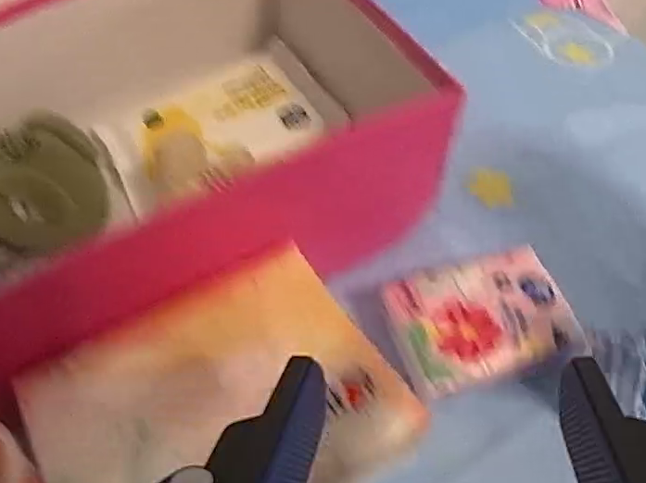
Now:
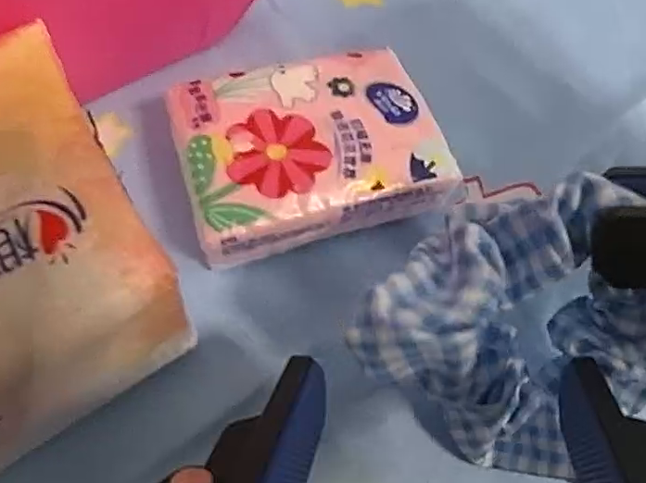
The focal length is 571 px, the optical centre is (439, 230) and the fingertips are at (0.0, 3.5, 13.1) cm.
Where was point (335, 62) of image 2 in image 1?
[495, 262]
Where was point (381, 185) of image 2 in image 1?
[536, 351]
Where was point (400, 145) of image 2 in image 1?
[545, 321]
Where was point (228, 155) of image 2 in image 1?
[436, 335]
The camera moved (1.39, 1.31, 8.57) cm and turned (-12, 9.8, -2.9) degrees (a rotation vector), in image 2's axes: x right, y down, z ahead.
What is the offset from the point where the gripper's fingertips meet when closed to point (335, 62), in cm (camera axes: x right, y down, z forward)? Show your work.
Same point in image 1: (495, 262)
Lens distortion: too large to triangulate
Estimated depth ≈ 16.8 cm
Right of the camera ≈ -3.2 cm
Down from the camera ≈ -5.2 cm
Offset = (right, down, depth) - fingertips = (-3.2, -5.2, 16.8) - (0.0, 3.5, 13.1) = (-3.2, -8.7, 3.7) cm
Between the fingers? no
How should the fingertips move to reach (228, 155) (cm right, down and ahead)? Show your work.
Same point in image 1: (436, 335)
Lens distortion: too large to triangulate
Estimated depth ≈ 14.0 cm
Right of the camera ≈ -5.5 cm
Down from the camera ≈ -1.9 cm
Offset = (right, down, depth) - fingertips = (-5.5, -1.9, 14.0) - (0.0, 3.5, 13.1) = (-5.5, -5.4, 0.9) cm
Between the fingers? no
